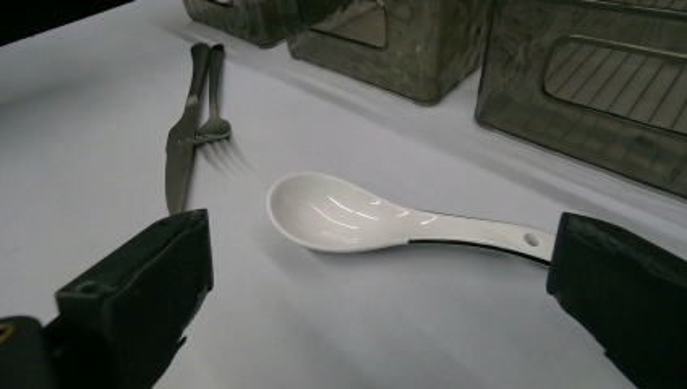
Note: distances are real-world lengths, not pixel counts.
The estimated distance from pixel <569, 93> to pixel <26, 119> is 416mm.
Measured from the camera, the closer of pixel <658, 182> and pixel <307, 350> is pixel <307, 350>.
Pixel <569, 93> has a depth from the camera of 218mm.
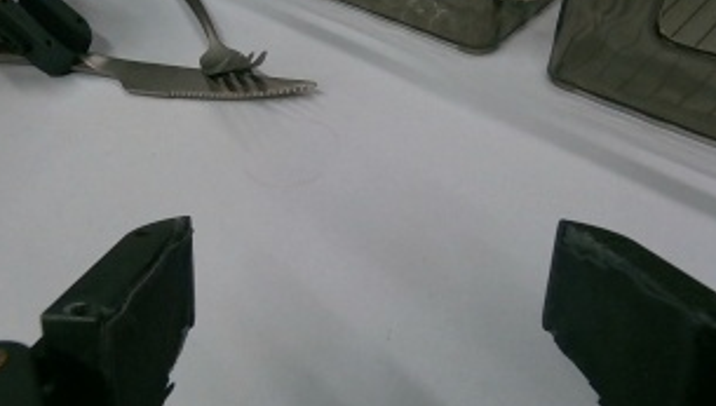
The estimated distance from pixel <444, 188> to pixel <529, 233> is 32mm.
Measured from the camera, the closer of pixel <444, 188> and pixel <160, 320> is pixel <160, 320>.
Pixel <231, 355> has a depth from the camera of 149mm.
